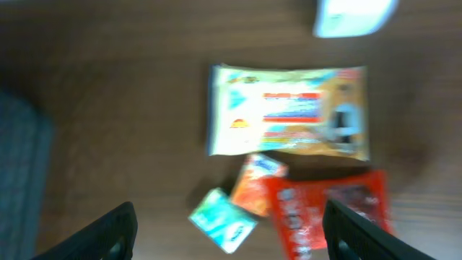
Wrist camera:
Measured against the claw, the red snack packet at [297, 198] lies right.
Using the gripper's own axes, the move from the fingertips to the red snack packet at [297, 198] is 3.4 inches to the right, 5.5 inches down and 6.4 inches forward.
